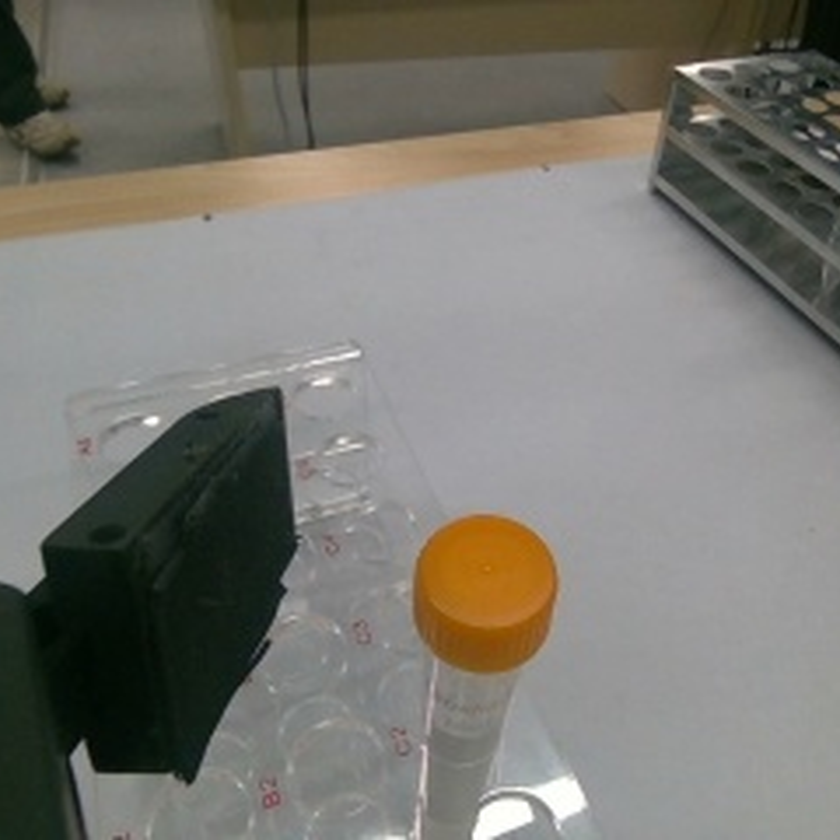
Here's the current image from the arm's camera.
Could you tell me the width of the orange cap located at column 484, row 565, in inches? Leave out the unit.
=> 0.8
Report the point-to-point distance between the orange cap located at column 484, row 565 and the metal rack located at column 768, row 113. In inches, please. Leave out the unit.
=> 13.4
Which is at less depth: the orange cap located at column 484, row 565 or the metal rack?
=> orange cap
